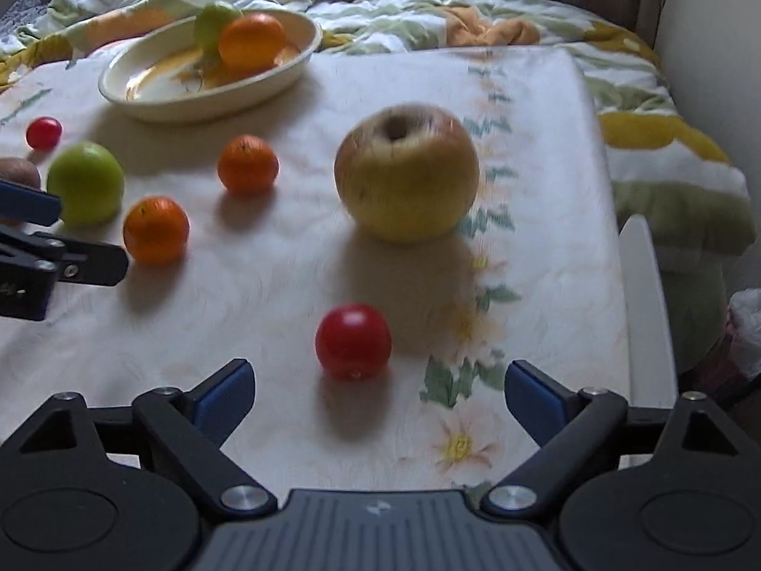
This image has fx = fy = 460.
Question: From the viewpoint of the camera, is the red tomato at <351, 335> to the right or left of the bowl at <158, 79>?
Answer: right

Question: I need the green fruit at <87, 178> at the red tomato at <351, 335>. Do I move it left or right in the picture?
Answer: right

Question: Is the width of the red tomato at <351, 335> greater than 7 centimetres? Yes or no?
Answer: No

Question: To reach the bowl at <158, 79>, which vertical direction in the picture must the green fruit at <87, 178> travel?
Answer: up

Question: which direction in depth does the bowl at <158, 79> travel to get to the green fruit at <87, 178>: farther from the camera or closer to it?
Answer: closer

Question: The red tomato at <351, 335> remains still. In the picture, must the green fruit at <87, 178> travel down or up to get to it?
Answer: down

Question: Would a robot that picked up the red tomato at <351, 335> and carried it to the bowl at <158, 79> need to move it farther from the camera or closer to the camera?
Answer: farther

